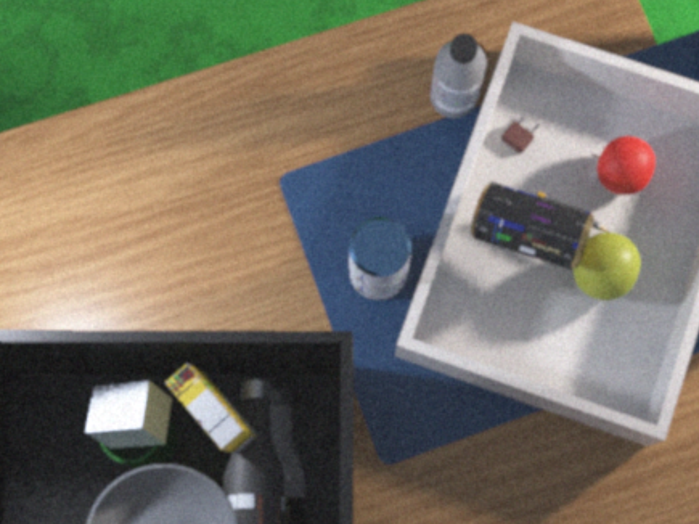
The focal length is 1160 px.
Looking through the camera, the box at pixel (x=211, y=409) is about 1.08 m away.
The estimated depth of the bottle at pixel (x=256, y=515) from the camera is 1.11 m.
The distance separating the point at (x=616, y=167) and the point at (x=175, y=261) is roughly 0.52 m.
